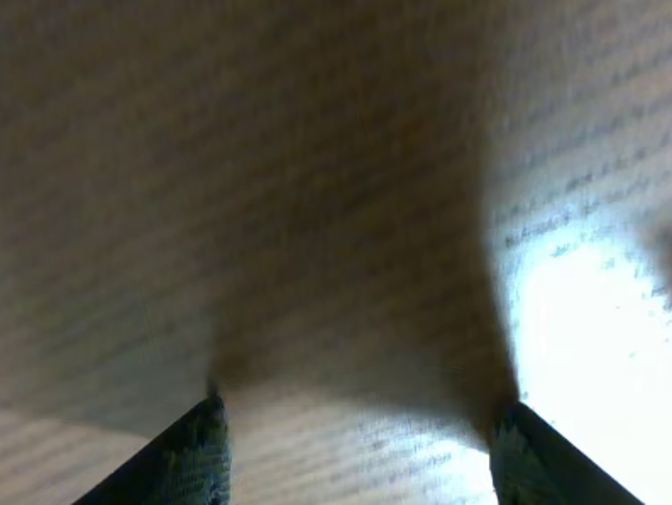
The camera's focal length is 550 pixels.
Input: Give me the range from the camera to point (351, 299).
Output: 3.4 in
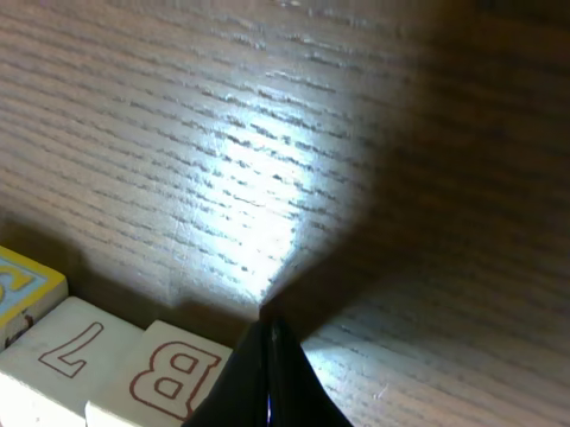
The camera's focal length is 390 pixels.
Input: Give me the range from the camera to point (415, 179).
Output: 2.7 in
